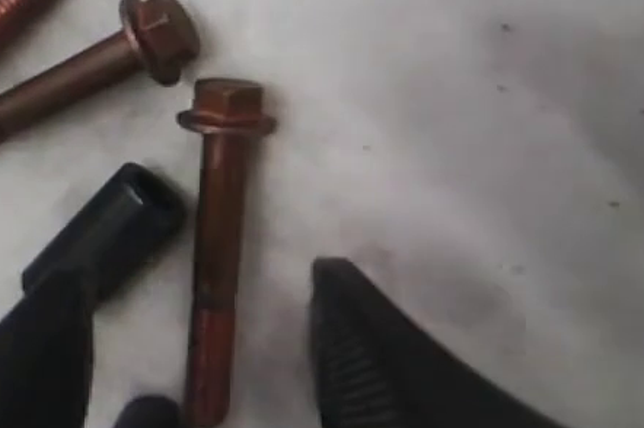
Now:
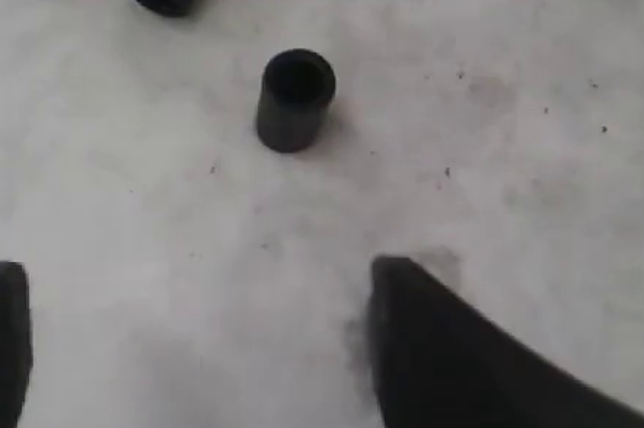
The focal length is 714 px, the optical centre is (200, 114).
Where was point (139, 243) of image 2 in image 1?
out of view
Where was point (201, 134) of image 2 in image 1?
out of view
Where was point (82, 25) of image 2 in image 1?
out of view
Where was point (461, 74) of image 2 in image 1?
hidden
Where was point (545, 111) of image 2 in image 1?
out of view
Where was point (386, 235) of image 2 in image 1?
out of view
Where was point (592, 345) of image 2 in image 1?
out of view
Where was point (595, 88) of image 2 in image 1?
out of view
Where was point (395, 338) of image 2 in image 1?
on the gripper
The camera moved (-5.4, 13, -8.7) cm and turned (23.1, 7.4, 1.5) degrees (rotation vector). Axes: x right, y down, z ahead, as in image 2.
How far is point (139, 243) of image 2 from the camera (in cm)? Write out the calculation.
In image 1: out of view, so can't triangulate
Depth by eye ≈ 19.7 cm
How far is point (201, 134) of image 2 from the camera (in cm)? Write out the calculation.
In image 1: out of view, so can't triangulate
Depth by eye ≈ 20.6 cm
